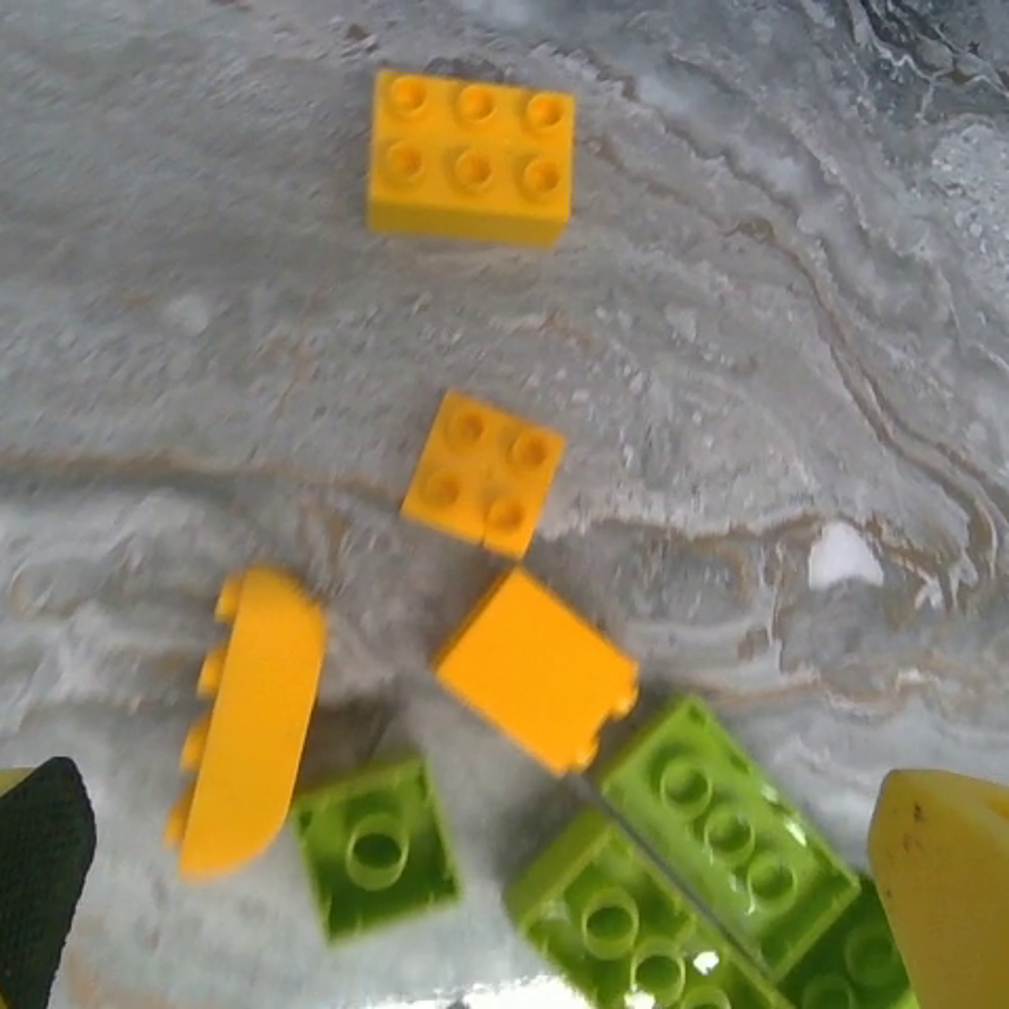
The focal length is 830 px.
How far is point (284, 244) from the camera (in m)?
0.205
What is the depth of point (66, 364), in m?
0.197
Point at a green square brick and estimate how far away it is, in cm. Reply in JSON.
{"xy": [375, 846], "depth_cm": 18.1}
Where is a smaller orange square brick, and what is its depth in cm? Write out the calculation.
Location: (484, 474)
Edge pixels: (461, 536), (508, 414)
Apparent size = √((508 − 461)² + (536 − 414)²) = 131 px
Actual size ≈ 3.1 cm
Distance = focal length × actual size ÷ apparent size = 830 × 3.1 ÷ 131 = 19.6 cm
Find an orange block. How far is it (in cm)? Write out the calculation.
Location: (537, 669)
Edge pixels: (471, 618), (604, 724)
Apparent size = √((604 − 471)² + (724 − 618)²) = 170 px
Actual size ≈ 4.0 cm
Distance = focal length × actual size ÷ apparent size = 830 × 4.0 ÷ 170 = 19.5 cm
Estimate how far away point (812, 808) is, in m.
0.213
